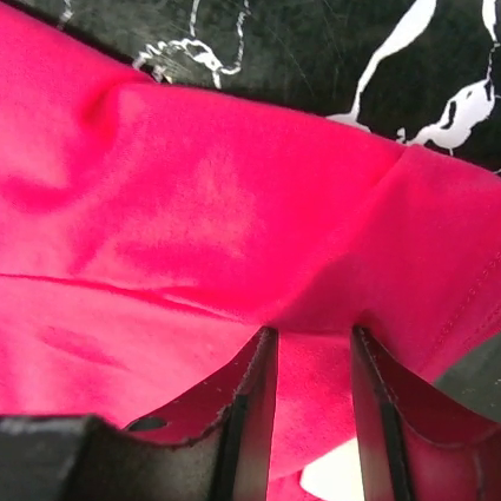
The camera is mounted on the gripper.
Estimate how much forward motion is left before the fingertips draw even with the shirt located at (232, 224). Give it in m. ~0.020 metres
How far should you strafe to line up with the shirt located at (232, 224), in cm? left by 2.4 centimetres
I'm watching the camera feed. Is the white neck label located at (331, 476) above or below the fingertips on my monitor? below
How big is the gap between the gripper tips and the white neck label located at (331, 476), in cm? ~5.6 centimetres
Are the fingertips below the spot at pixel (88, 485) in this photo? no
